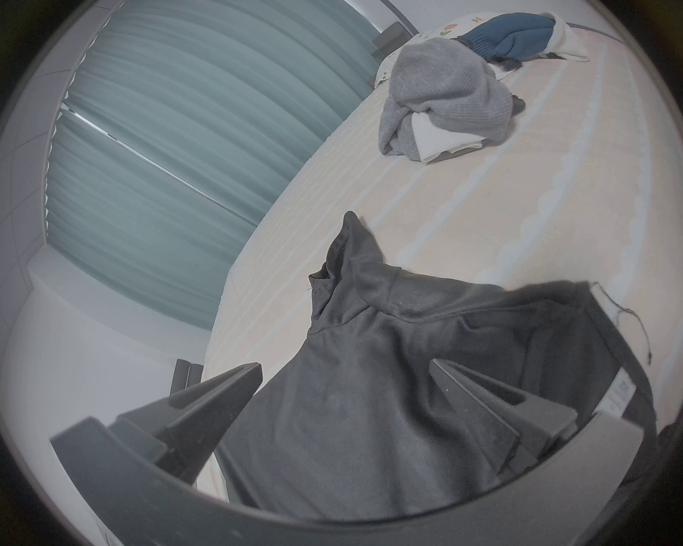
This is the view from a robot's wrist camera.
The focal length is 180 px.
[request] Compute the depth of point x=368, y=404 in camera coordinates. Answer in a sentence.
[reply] From the lens, point x=368, y=404 is about 0.127 meters away.
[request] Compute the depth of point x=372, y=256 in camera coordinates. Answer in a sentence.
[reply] From the lens, point x=372, y=256 is about 0.193 meters away.
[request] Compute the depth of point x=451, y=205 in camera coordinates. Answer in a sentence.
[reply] From the lens, point x=451, y=205 is about 0.156 meters away.
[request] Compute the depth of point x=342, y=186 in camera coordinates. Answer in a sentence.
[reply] From the lens, point x=342, y=186 is about 0.362 meters away.
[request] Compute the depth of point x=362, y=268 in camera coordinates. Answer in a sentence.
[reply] From the lens, point x=362, y=268 is about 0.179 meters away.
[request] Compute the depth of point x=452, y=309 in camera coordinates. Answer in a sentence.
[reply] From the lens, point x=452, y=309 is about 0.108 meters away.
